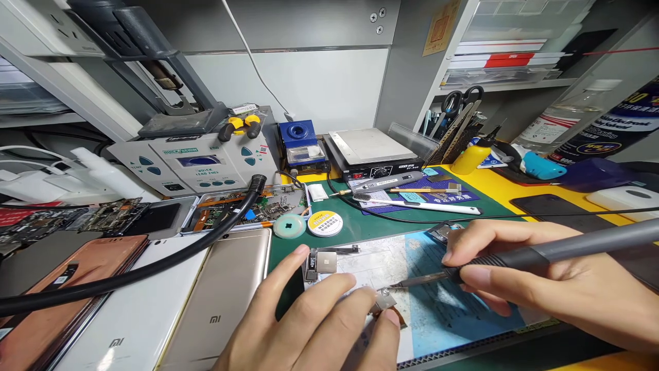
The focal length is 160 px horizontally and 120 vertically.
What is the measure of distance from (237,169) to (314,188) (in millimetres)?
130

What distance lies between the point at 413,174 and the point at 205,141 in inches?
12.99

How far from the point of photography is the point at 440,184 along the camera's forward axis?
30.5cm

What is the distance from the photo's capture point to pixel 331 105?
2.072 feet

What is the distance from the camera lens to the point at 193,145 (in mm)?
218

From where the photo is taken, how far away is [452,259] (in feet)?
0.374

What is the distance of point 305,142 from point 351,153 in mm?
105

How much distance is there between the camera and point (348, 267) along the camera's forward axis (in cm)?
16.0

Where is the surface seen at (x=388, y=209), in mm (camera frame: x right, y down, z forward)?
(96, 49, 257)

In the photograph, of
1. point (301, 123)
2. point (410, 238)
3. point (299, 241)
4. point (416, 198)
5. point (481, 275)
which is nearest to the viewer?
point (481, 275)

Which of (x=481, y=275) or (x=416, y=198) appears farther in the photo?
(x=416, y=198)

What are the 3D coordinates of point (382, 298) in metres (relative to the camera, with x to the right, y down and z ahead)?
(0.045, 0.120, 0.132)

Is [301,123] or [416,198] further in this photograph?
[301,123]

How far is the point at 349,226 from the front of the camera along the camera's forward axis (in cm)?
23.9

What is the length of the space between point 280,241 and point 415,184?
0.262m

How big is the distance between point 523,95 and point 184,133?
754 mm

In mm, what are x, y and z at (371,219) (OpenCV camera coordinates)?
(66, 67, 245)

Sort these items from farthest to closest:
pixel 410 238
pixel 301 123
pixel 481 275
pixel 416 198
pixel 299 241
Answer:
pixel 301 123
pixel 416 198
pixel 299 241
pixel 410 238
pixel 481 275

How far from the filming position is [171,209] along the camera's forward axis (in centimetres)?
26.7

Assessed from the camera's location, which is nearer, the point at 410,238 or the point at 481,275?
the point at 481,275

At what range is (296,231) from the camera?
8.82 inches

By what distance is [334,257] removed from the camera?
0.524 feet

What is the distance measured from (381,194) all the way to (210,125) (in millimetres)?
295
